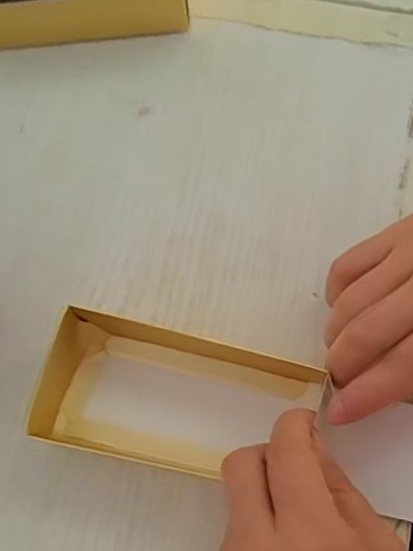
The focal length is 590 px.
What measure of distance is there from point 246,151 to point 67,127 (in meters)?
0.10

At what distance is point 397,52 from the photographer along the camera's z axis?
12.68 inches

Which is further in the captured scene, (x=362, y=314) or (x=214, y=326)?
(x=214, y=326)

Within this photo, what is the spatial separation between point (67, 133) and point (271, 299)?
139 millimetres

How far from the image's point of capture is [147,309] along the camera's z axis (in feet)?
0.93

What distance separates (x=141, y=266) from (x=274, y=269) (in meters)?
0.07

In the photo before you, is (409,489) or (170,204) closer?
(409,489)

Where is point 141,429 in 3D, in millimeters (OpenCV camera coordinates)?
(-29, 70, 261)

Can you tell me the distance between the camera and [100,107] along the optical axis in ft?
1.06

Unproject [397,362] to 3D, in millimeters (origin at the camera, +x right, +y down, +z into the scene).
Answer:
(72, 33, 215)

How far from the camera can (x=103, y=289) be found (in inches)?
11.30

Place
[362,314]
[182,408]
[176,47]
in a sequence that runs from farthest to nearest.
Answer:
1. [176,47]
2. [182,408]
3. [362,314]

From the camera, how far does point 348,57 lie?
32.5 centimetres

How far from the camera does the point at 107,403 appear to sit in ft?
0.87

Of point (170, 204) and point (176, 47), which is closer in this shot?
point (170, 204)

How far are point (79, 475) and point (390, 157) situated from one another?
0.22 metres

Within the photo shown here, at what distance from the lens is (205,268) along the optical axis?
0.29 m

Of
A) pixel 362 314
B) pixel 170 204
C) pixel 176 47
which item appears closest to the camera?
pixel 362 314

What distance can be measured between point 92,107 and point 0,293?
0.364 ft

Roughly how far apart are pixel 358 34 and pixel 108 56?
5.37 inches

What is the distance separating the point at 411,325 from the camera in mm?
217

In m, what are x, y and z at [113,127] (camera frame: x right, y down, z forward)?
(-0.048, -0.075, 0.319)

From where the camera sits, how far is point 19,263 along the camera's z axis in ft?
0.96
